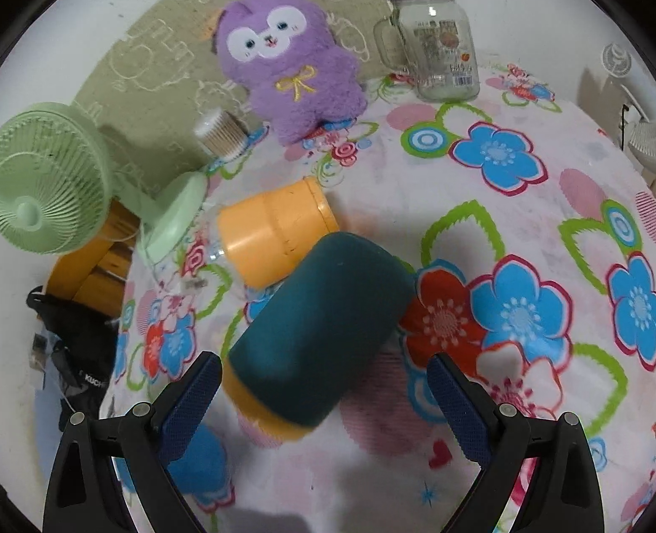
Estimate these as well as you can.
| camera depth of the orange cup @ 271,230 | 15.7 centimetres |
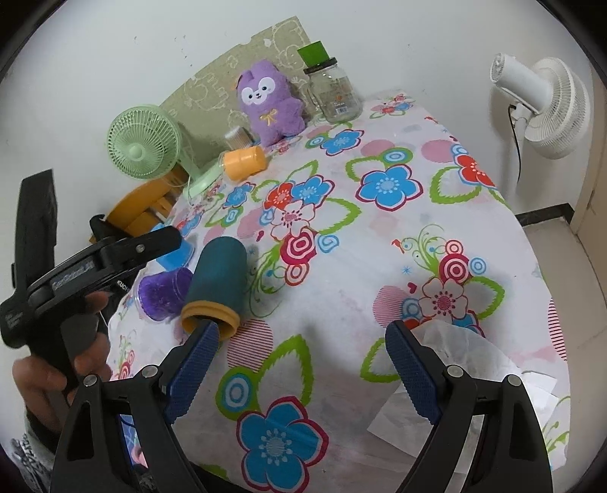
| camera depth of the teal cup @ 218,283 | 21.9 centimetres |
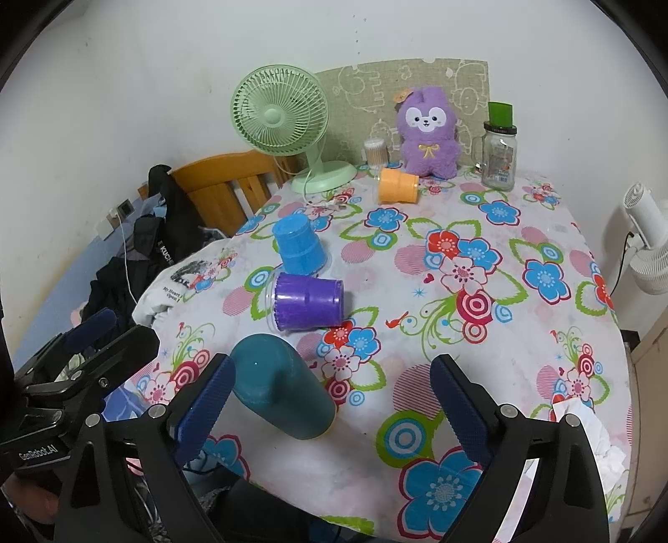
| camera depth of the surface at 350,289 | 34.4 centimetres |
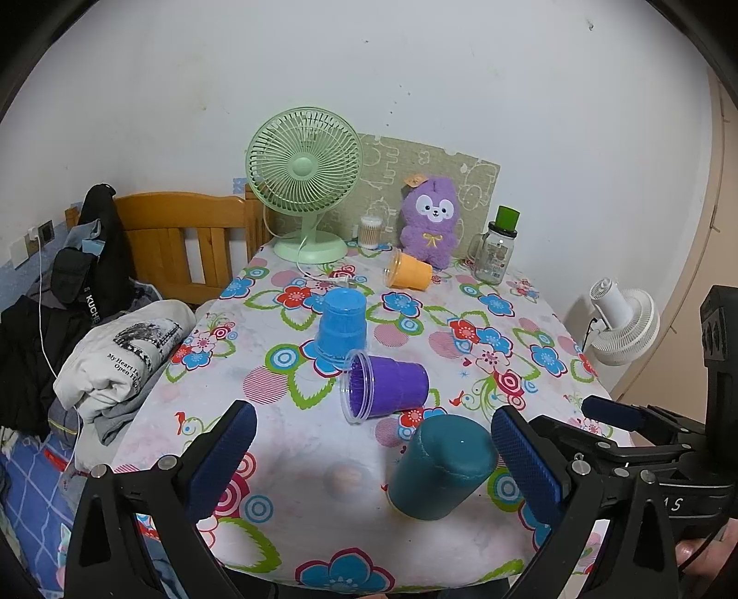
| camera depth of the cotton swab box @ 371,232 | 68.2 centimetres |
